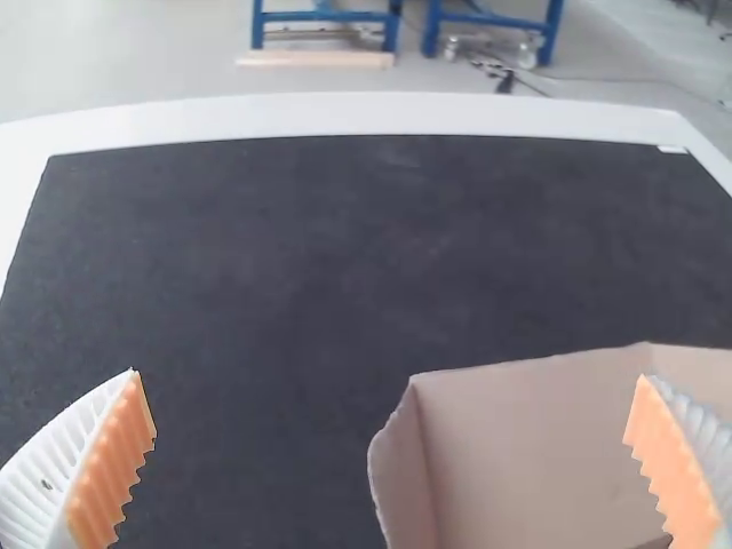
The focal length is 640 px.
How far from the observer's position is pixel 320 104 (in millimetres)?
884

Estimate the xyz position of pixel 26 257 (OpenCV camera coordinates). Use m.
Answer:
(-0.391, -0.030, 0.564)

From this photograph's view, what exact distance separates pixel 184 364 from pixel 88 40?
3.370 metres

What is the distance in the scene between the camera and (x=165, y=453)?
43.2cm

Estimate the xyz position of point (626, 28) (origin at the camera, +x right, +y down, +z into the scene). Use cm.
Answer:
(184.0, -205.1, 430.8)

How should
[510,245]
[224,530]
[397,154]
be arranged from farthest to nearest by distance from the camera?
1. [397,154]
2. [510,245]
3. [224,530]

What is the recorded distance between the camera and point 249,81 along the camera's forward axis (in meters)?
2.670

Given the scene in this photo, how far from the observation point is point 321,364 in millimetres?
520

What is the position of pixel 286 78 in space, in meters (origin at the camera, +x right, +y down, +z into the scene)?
(-0.495, -0.953, 2.727)

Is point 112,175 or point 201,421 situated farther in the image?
point 112,175

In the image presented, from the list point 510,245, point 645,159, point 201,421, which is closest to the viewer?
point 201,421

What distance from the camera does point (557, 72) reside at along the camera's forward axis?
314.6 centimetres

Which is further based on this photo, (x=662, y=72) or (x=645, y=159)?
(x=662, y=72)

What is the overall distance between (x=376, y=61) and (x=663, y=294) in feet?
8.280

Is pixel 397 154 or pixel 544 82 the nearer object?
pixel 397 154

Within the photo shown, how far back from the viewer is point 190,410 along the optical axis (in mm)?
466

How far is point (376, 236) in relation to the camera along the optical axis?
65.7cm

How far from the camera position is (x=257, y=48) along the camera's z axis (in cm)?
289.8

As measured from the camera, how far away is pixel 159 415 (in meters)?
0.456

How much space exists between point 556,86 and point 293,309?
279.9cm

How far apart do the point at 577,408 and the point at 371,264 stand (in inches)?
12.62

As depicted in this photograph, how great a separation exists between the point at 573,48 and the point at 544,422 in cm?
373.1

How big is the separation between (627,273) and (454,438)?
0.426 meters
